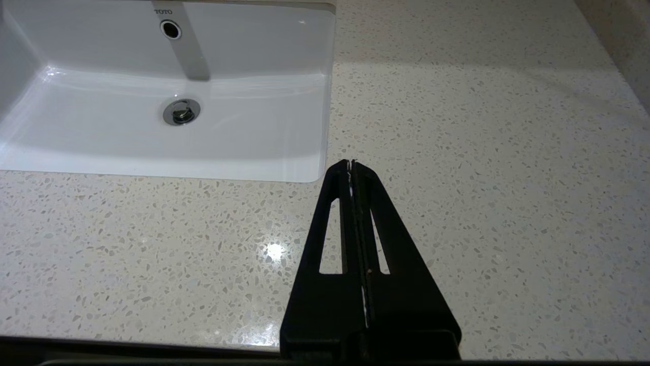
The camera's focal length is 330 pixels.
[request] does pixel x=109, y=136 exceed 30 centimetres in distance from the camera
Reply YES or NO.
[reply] YES
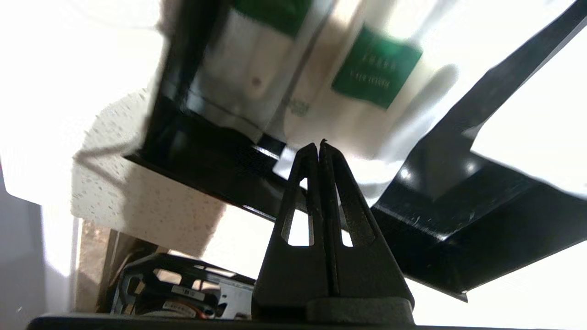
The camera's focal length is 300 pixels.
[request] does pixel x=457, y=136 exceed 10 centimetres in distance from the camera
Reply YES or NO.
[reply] YES
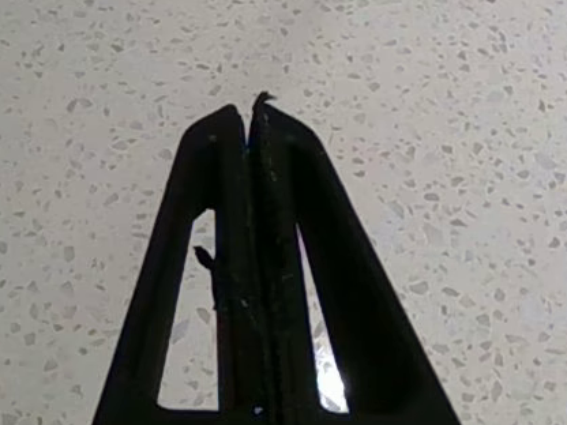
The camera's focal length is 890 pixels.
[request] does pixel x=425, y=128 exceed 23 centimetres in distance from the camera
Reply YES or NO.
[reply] YES
